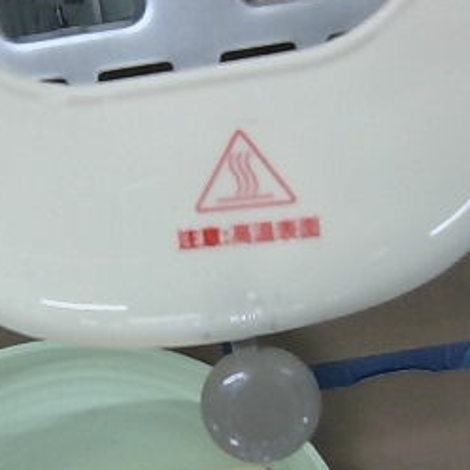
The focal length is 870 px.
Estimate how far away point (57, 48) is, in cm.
15.6
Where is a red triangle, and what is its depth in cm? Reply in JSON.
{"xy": [244, 182], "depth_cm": 15.4}
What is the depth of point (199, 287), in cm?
15.8
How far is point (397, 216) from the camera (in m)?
0.16
